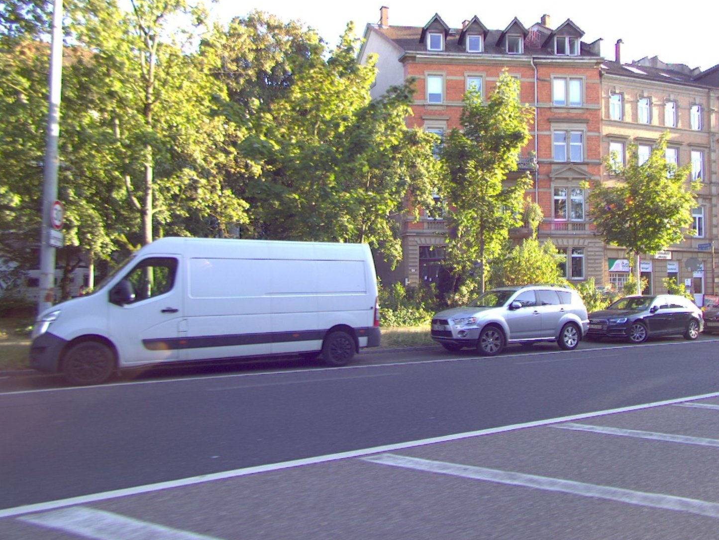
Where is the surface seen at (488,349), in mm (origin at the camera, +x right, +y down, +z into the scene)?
(3108, 1845, 11543)

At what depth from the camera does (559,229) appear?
1255 inches

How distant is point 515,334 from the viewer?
39.2ft

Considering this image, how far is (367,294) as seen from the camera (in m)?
10.3

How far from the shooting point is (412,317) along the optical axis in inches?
708

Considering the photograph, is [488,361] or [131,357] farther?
[488,361]

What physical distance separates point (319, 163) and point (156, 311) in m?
5.05

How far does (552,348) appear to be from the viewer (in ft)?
39.1

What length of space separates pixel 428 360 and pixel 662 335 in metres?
10.2

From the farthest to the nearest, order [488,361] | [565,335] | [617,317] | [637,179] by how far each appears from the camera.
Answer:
[637,179]
[617,317]
[565,335]
[488,361]

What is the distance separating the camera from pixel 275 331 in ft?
30.8

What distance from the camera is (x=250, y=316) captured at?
9.20m

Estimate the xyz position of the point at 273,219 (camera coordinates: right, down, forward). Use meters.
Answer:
(-3.40, -1.93, 19.76)

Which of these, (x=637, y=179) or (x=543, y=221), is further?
(x=543, y=221)

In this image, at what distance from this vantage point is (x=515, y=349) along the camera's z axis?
470 inches

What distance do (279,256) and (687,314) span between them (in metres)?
14.1

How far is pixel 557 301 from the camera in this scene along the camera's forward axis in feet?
41.6

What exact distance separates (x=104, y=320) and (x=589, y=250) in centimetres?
3073

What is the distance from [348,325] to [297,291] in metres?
1.38

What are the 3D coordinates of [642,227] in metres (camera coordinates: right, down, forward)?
(10.95, -1.59, 18.24)

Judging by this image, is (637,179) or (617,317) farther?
(637,179)

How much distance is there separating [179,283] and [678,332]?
15.3 meters

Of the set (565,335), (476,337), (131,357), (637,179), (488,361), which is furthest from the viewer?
(637,179)
